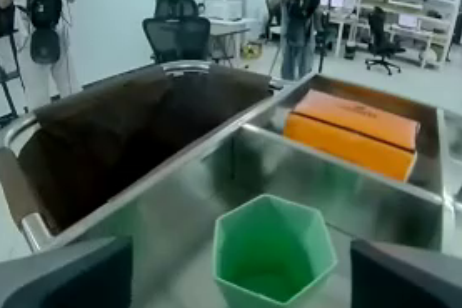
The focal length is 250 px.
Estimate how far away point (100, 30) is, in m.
2.842
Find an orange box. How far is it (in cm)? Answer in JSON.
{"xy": [367, 137], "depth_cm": 25.4}
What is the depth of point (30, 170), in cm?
31.0
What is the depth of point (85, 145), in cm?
42.6
